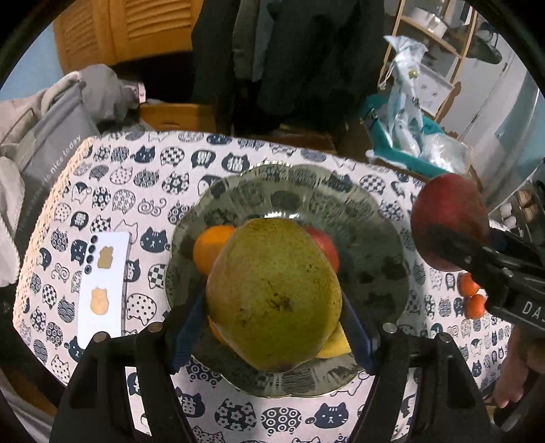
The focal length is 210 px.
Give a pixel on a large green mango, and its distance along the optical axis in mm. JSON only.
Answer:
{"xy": [273, 293], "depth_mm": 81}

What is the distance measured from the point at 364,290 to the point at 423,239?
126mm

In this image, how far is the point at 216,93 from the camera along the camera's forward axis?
0.44m

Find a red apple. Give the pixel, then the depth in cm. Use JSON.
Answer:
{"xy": [446, 218], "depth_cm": 9.5}

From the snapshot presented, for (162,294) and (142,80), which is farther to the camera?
(142,80)

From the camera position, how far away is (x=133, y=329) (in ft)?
0.59

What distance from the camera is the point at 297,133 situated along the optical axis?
0.71 metres

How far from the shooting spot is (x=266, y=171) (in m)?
0.27

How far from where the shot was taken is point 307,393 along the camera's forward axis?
13.6 cm

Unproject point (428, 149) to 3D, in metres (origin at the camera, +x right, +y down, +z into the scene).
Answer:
(0.442, -0.227, 0.432)

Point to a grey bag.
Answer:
(51,143)

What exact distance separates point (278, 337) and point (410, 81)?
1.810 feet

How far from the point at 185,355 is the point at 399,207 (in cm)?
31.0

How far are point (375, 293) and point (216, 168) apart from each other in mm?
262

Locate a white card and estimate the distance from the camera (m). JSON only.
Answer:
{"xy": [102, 283], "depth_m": 0.189}

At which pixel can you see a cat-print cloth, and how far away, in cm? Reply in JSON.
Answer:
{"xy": [136, 177], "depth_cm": 26.0}

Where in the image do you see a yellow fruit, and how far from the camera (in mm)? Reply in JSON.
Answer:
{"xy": [336, 344], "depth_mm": 151}

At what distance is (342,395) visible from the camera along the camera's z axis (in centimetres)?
16.6

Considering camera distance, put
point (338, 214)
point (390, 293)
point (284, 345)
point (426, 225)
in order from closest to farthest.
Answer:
point (284, 345) → point (426, 225) → point (390, 293) → point (338, 214)

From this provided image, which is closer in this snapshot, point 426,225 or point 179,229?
point 426,225

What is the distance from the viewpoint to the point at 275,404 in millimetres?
157

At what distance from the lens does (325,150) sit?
0.64m

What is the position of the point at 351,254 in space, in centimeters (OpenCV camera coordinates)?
(9.9, 3.0, 24.4)
